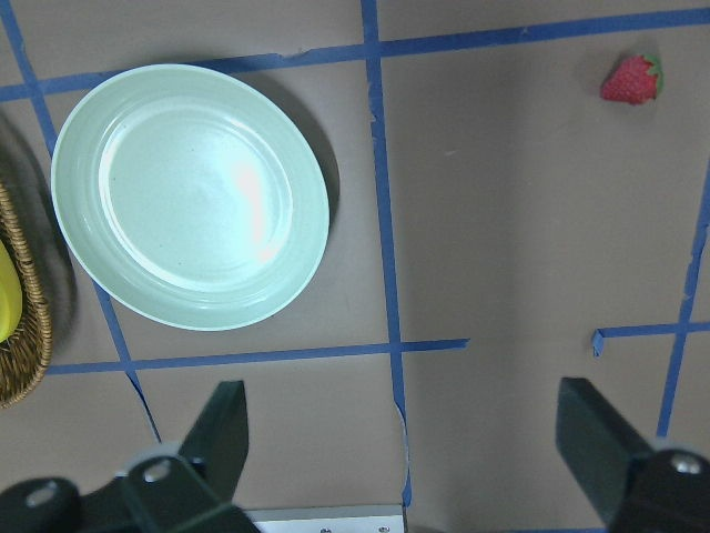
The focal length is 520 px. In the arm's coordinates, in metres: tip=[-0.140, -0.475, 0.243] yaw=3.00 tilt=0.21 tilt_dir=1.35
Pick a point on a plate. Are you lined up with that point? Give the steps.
Plate: at (191, 199)
Spot straight below the gripper: (391, 183)
Offset right in the image: about -0.147 m
Offset up in the image: about -0.008 m
Image right, in the arm's axes = (cos(yaw), sin(yaw)) = (cos(3.00), sin(3.00)) = (-0.990, 0.141)
Image up, in the arm's axes = (-sin(yaw), cos(yaw)) = (-0.141, -0.990)
Move = offset right * image right + offset up * image up = -0.147 * (-0.990, 0.141) + (-0.008) * (-0.141, -0.990) = (0.147, -0.013) m
Target = tip + move = (-0.140, -0.475) + (0.147, -0.013) = (0.007, -0.488) m
Length of the move = sqrt(0.147^2 + (-0.013)^2) = 0.148 m
Lined up (within 0.02 m)? 0.148 >= 0.02, so no
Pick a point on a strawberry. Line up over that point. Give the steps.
Strawberry: at (635, 83)
Spot straight below the gripper: (391, 183)
Offset right in the image: about 0.151 m
Offset up in the image: about 0.069 m
Image right, in the arm's axes = (cos(yaw), sin(yaw)) = (cos(3.00), sin(3.00)) = (-0.990, 0.141)
Image up, in the arm's axes = (-sin(yaw), cos(yaw)) = (-0.141, -0.990)
Move = offset right * image right + offset up * image up = 0.151 * (-0.990, 0.141) + 0.069 * (-0.141, -0.990) = (-0.159, -0.047) m
Target = tip + move = (-0.140, -0.475) + (-0.159, -0.047) = (-0.299, -0.522) m
Length of the move = sqrt((-0.159)^2 + (-0.047)^2) = 0.166 m
Lined up before the move (within 0.02 m)? 0.166 >= 0.02, so no
